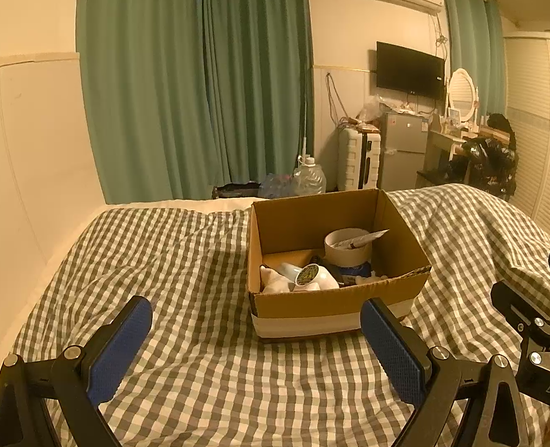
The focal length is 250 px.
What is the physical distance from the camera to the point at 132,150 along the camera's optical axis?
1011mm

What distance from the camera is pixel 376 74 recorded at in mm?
1793

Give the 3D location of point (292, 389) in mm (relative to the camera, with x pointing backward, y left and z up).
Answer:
(-244, -23, -187)

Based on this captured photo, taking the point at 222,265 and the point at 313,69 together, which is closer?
the point at 222,265

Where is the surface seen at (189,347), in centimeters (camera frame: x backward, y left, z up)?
(-28.0, 10.5, -15.6)

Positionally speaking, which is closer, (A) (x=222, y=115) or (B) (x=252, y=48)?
(B) (x=252, y=48)

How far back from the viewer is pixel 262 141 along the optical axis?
2260 millimetres

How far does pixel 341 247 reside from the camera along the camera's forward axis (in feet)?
1.234

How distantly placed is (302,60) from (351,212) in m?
2.025

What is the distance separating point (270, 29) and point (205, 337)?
7.527 ft

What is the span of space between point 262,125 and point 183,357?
2.206 m

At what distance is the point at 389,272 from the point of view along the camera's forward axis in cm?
35.9

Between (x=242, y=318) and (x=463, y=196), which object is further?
(x=463, y=196)

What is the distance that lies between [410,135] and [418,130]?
3.80 inches

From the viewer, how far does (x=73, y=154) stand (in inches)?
22.19

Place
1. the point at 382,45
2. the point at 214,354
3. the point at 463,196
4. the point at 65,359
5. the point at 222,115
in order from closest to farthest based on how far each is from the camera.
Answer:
the point at 65,359
the point at 214,354
the point at 463,196
the point at 382,45
the point at 222,115

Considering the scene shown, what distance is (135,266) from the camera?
15.50 inches

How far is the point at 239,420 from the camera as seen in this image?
19.5 cm

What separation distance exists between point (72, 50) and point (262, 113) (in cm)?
183.2

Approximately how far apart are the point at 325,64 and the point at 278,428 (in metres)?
2.300

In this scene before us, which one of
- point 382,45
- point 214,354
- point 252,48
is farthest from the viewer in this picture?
point 252,48

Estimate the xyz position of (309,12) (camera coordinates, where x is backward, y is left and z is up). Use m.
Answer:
(-1.585, -0.328, 1.773)

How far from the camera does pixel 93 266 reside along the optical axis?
1.169 feet
